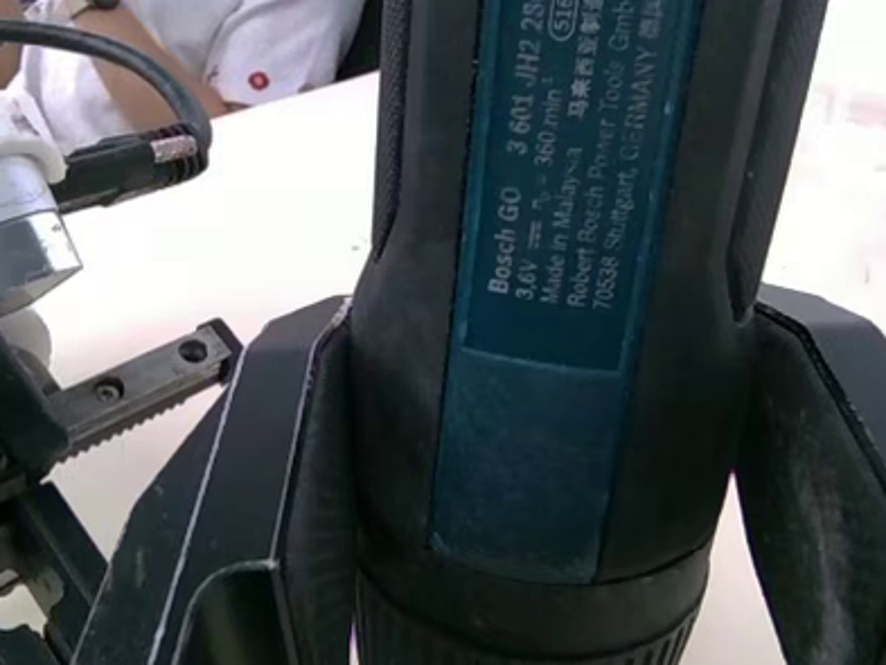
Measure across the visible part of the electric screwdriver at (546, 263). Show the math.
Real size ≈ 3.2 cm
Edges: (375, 249), (757, 281)
Size in the image = √((757 − 375)² + (281 − 249)²) = 383 px
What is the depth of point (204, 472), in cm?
6.6
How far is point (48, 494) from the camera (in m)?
0.15
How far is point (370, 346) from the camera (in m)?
0.08
